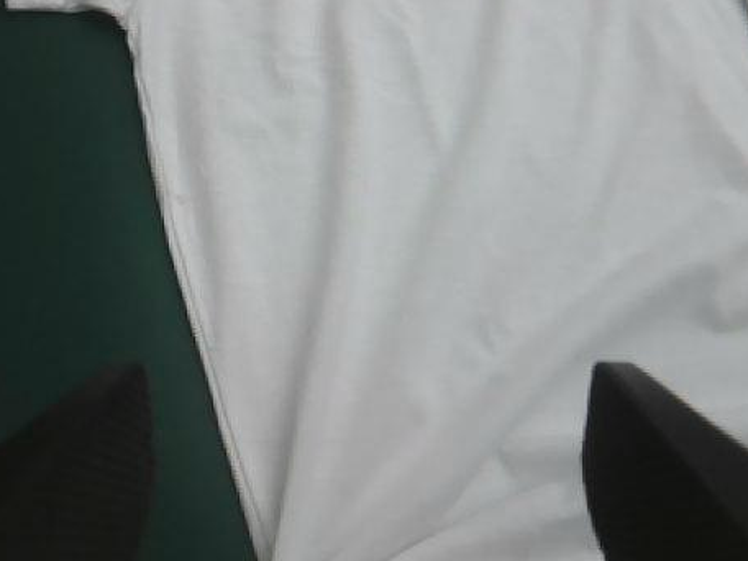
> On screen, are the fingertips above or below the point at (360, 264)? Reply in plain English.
In the 2D image, the fingertips are below the point at (360, 264).
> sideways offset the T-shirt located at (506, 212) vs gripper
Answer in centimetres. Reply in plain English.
The lateral shift required before the jaws line up with the T-shirt located at (506, 212) is 7.1 cm to the right.
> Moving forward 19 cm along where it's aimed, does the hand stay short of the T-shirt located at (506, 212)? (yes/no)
Yes.
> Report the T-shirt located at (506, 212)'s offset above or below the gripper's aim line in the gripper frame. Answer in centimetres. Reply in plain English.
The gripper's vertical error to the T-shirt located at (506, 212), expressed in its own frame, is 7.6 cm down.
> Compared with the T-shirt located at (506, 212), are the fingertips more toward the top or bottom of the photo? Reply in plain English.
The fingertips are nearer the bottom of the photo than the T-shirt located at (506, 212).
